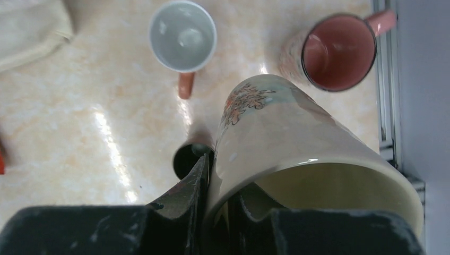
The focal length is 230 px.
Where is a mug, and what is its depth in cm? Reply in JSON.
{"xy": [327, 57], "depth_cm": 36.2}
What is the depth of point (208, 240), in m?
0.095
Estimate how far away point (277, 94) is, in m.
0.142
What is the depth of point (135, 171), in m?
0.422
